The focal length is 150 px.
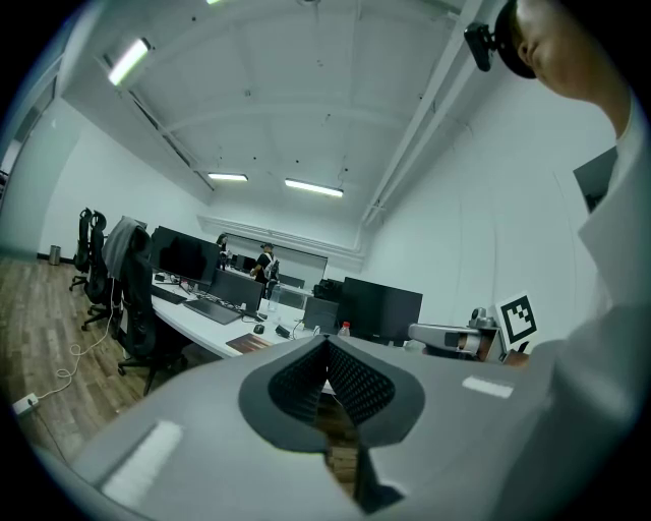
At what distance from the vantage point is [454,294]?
3.103 feet

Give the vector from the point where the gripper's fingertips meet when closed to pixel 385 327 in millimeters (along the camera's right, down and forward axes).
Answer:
(415, 418, 865)

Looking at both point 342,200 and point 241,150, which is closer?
point 241,150

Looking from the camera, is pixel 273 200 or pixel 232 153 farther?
pixel 273 200

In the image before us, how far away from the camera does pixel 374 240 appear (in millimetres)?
3828

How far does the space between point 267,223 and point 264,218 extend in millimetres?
182

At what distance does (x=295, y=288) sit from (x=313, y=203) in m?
2.443

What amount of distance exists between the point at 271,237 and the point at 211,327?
3.751m

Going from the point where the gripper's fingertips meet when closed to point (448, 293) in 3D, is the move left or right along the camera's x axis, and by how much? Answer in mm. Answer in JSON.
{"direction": "right", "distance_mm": 981}

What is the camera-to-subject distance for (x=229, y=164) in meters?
3.319

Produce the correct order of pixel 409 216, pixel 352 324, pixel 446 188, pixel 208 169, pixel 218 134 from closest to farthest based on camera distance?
pixel 352 324 < pixel 446 188 < pixel 409 216 < pixel 218 134 < pixel 208 169

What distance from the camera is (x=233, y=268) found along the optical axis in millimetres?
4136

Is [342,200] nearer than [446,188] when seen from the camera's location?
No

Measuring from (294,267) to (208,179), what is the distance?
13.634 feet

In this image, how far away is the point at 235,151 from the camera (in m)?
2.833

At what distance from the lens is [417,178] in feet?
6.435

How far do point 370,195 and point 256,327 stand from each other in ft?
11.810

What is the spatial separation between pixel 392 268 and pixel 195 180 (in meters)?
5.815

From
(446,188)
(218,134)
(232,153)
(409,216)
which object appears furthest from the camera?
(232,153)

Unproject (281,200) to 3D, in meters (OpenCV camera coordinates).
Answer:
(-1.273, -1.745, 4.309)

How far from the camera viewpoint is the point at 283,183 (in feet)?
12.366

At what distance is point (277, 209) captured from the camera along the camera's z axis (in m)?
4.294

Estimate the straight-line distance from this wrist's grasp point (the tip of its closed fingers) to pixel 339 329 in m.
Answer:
0.964

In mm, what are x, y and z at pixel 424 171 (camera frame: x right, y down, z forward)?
(1409, -1236, 1749)

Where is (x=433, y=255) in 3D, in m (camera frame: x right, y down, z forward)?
(1.091, -0.036, 1.336)

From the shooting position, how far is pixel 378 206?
2.856 meters

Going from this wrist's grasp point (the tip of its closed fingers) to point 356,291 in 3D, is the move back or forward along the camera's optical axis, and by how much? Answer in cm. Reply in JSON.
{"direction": "forward", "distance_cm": 90.4}
